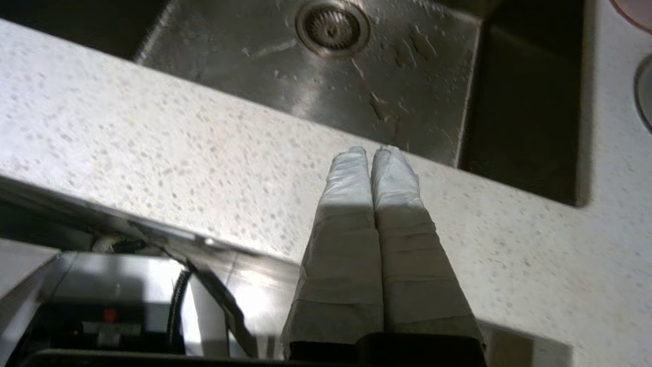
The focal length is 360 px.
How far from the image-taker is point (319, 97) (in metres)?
0.520

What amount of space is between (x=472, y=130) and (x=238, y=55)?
360 millimetres

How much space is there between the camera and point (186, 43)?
0.522m

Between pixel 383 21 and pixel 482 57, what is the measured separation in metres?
0.170

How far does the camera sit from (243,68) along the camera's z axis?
1.708 feet

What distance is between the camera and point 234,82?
20.11 inches

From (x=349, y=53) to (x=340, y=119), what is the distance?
117 mm

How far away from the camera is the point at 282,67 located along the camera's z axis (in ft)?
1.737

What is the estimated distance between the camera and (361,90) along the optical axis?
20.93 inches

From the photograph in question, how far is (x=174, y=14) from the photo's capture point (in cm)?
53.5

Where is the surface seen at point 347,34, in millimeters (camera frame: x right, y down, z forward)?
(35, -237, 562)

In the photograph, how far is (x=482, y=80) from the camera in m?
0.547

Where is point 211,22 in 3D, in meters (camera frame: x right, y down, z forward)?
(-0.173, -0.243, 0.539)

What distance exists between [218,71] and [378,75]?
23.6 cm

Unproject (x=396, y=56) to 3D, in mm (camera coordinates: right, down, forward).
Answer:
(112, -201, 559)

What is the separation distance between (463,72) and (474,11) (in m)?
0.118

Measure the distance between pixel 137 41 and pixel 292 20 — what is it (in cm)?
22.7

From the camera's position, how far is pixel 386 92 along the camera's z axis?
53.5 cm
